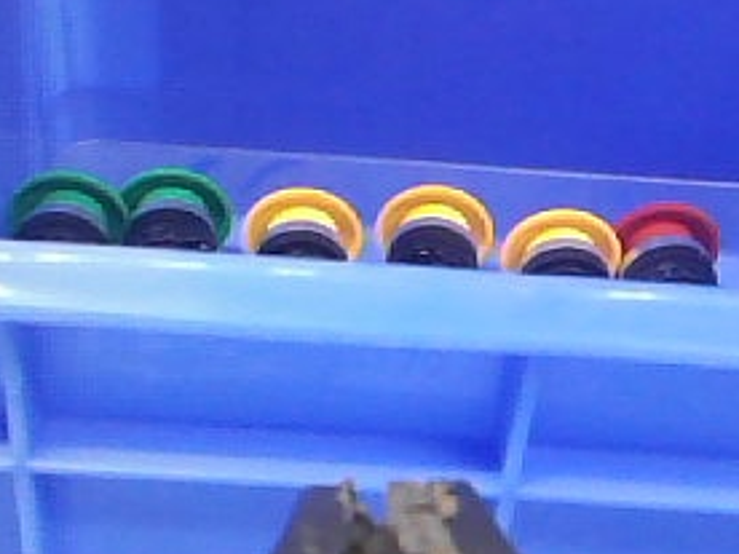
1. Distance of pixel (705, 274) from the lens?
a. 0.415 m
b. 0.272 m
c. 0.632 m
a. 0.415 m
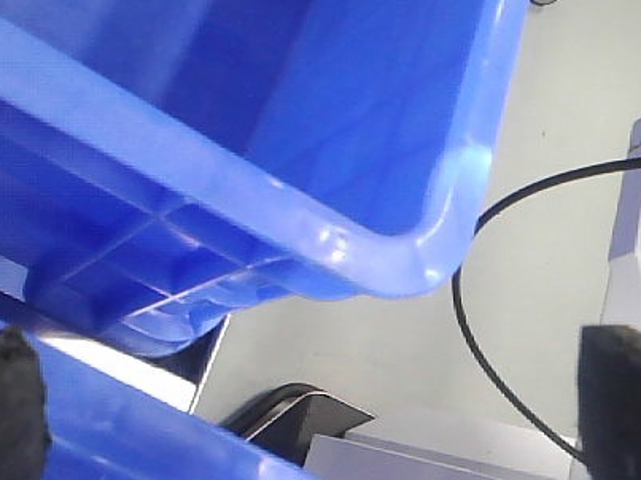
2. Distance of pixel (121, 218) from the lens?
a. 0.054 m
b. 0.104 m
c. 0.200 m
c. 0.200 m
